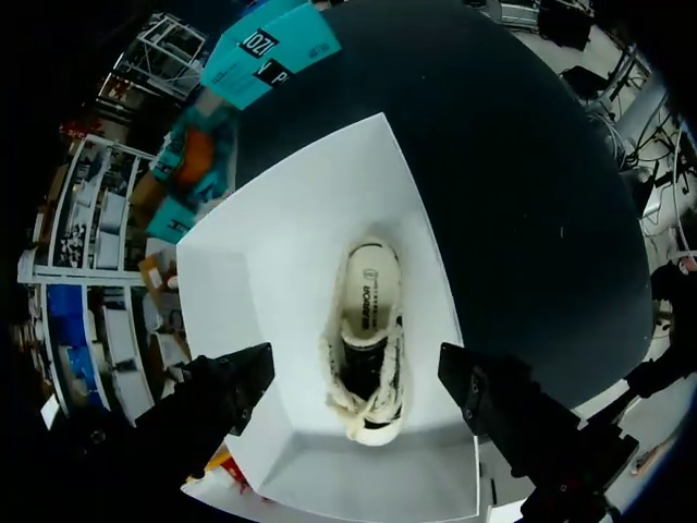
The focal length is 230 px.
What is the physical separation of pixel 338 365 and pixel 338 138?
8.39 inches

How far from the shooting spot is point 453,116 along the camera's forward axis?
0.254 meters

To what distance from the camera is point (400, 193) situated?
10.98 inches

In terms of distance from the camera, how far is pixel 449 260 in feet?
0.840

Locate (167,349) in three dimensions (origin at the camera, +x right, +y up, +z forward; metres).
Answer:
(-1.519, -0.663, 1.315)

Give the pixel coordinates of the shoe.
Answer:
[365,328]

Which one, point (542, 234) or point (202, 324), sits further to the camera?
point (202, 324)

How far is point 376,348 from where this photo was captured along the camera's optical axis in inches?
7.90

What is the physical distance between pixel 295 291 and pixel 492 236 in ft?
0.904

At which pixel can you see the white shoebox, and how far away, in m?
(273, 274), 0.344 m

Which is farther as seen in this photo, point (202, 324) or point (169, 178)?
point (169, 178)

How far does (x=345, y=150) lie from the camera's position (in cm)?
18.2

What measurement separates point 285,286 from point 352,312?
4.84 inches

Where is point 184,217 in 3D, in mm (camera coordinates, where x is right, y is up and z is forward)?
(-1164, 342, 1235)

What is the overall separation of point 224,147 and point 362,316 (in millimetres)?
1905

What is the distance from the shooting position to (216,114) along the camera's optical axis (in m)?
1.498

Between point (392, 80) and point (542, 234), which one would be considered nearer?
point (542, 234)

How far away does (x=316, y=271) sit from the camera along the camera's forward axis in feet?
1.041

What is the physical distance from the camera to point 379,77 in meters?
0.296
